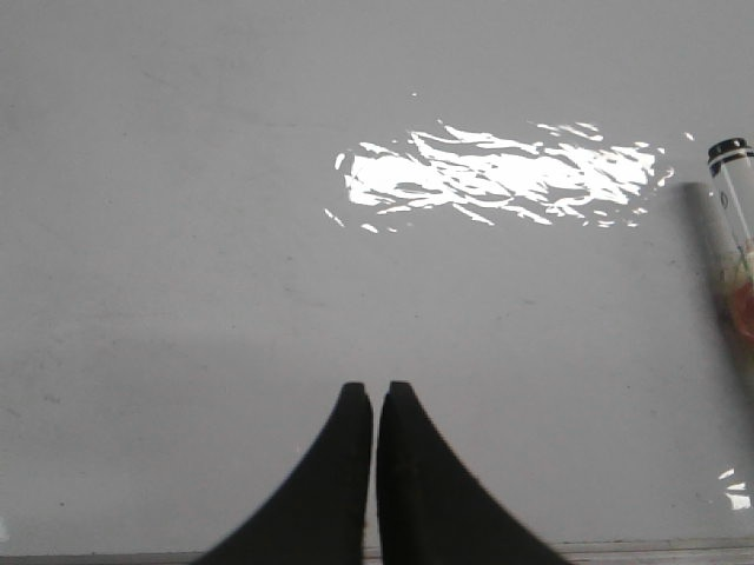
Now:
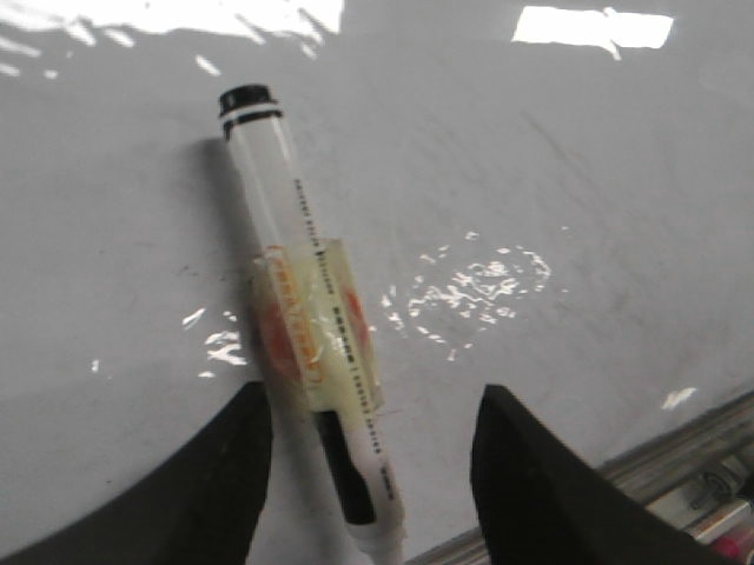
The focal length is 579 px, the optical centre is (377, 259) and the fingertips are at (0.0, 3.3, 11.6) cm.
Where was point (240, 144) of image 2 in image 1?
[725, 174]
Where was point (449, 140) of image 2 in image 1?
out of view
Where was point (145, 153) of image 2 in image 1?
[649, 188]
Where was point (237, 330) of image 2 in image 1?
[708, 309]
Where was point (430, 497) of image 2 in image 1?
out of view
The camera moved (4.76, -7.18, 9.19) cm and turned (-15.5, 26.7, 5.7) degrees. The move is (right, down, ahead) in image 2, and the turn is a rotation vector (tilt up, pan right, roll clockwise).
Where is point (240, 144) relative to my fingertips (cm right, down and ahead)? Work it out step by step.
In image 1: (725, 174)
Lens distortion: small
Without the rotation = (725, 174) rotated by (15.5, -26.7, -5.7) degrees = (417, 6)
Shift in x = 417 − 240 = 177 px
Pixels from centre = 417 − 377 = 40 px
Depth = (focal length × move right − pixels from centre × move ahead) / shift = (579 × 4.76 − 40 × 9.19) / 177 = (2756.04 − 367.6) / 177 = 2388.44 / 177 = 13.5 cm
Right of the camera = (x − centre x) × depth / focal length = (240 − 377) × 13.5 / 579 = -3.2 cm
Down from the camera = (y − centre y) × depth / focal length = (144 − 259) × 13.5 / 579 = -2.7 cm
From the fingertips = (right, down, depth) − fingertips = (-3.2, -2.7, 13.5) − (0.0, 3.3, 11.6) = (-3.2, -6.0, 1.9) cm
Between the fingers? no
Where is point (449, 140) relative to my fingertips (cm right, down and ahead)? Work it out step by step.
In image 1: out of view, so can't triangulate
Depth ≈ 19.7 cm
Right of the camera = (x − centre x) × depth / focal length = (449 − 377) × 19.7 / 579 = 2.4 cm
Down from the camera = (y − centre y) × depth / focal length = (140 − 259) × 19.7 / 579 = -4.0 cm
From the fingertips = (right, down, depth) − fingertips = (2.4, -4.0, 19.7) − (0.0, 3.3, 11.6) = (2.4, -7.3, 8.1) cm
Between the fingers? no
